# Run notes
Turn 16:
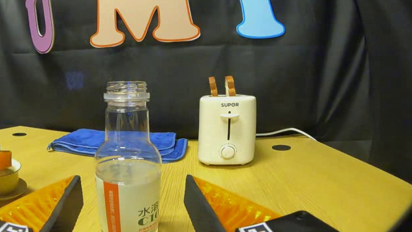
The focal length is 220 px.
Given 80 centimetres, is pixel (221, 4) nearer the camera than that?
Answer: yes
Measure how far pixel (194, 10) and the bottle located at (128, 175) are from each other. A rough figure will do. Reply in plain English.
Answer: Approximately 63 centimetres.
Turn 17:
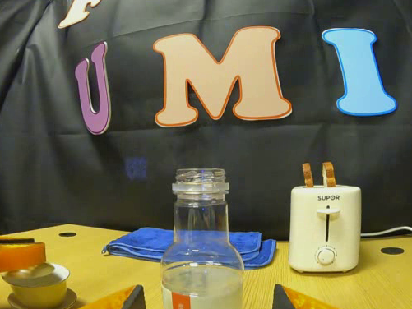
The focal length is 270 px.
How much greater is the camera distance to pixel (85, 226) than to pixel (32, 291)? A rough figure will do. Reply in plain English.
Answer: It's 60 centimetres farther away.
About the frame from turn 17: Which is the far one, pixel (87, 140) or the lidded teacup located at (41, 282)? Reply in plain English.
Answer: Pixel (87, 140).
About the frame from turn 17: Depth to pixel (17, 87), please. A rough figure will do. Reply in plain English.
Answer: I'd say 96 centimetres.
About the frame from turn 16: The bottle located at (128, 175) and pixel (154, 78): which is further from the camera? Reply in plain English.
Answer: Pixel (154, 78), it's more distant.
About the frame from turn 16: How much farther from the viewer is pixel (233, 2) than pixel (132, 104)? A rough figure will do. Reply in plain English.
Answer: The gap is 45 centimetres.
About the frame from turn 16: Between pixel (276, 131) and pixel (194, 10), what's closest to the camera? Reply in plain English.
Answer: Pixel (194, 10) is nearer.
